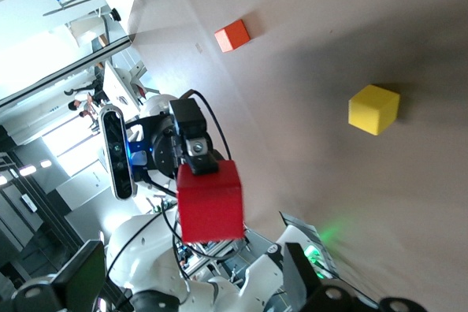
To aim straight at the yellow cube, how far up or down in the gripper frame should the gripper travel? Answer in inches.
Up: 2.9 in.
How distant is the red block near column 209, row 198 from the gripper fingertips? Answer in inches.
6.7 in.
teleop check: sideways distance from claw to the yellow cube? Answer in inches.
Right: 9.0 in.
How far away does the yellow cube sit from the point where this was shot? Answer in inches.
16.5 in.
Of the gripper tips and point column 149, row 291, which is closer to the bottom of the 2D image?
Point column 149, row 291.
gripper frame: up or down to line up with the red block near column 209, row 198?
Down.
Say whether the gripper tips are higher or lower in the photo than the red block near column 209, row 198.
Lower.
